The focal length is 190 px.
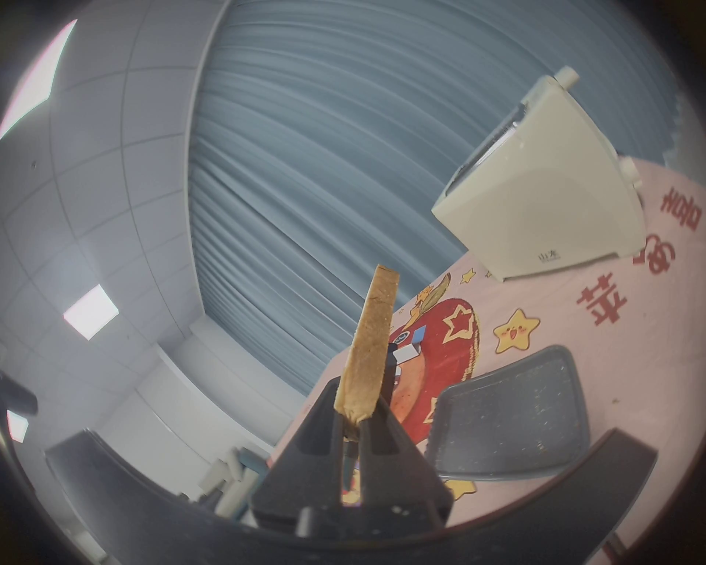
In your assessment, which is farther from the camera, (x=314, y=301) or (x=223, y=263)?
(x=223, y=263)

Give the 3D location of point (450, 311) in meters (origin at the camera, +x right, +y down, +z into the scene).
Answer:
(0.184, 0.054, 0.333)

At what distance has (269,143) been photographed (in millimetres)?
926

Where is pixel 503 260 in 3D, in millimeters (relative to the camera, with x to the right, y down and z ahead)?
(199, -28, 211)

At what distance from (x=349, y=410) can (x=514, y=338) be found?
0.696 feet

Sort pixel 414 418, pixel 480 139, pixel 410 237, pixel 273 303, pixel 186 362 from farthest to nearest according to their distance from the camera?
pixel 186 362 > pixel 273 303 > pixel 410 237 > pixel 480 139 > pixel 414 418

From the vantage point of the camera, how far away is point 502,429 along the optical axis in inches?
4.39

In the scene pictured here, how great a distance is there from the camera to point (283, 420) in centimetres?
297.5

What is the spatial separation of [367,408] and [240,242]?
182.3cm

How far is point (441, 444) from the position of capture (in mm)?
150

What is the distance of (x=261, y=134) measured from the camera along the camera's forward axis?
0.909m

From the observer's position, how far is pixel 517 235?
0.167 meters

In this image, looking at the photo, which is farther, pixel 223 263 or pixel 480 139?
pixel 223 263

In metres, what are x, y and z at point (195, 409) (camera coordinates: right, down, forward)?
(-2.720, 2.199, 2.306)

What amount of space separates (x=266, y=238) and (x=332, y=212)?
0.636 m

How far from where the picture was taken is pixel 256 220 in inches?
51.47

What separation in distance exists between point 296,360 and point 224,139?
2.449 metres

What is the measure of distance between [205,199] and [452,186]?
2.096 meters

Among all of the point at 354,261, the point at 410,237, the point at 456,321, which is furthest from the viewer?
the point at 354,261

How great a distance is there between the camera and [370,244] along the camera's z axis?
3.432ft

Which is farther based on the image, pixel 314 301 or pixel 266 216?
pixel 314 301

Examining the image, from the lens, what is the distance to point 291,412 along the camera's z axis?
119.56 inches

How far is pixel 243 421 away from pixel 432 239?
3.998 m
